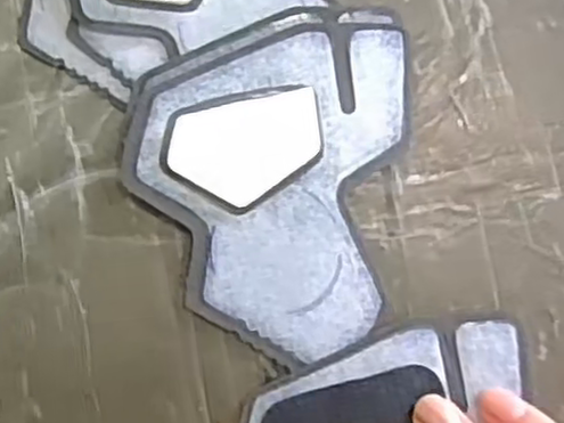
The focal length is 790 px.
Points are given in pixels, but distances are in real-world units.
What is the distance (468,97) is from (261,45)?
0.078 metres

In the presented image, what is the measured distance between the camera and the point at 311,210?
29.1 cm

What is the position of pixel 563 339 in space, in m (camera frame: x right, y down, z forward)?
(0.095, 0.043, 0.301)

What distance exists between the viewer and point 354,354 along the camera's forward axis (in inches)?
11.48

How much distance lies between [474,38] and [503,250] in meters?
0.077

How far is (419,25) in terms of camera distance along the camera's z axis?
302 mm

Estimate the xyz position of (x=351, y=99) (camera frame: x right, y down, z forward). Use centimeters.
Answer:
(2.4, -4.0, 29.2)

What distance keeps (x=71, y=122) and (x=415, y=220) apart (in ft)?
0.435

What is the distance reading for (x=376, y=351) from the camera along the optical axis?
0.958 feet

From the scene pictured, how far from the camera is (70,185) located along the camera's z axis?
0.292 meters

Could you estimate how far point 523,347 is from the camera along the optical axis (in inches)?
11.77

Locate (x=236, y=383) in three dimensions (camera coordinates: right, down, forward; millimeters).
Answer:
(-17, 62, 294)

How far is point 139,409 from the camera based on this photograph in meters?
0.292

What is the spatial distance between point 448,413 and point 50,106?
0.589ft

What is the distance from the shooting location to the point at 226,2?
0.290 metres

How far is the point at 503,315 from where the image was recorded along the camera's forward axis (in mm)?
300

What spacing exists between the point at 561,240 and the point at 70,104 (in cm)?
18.4
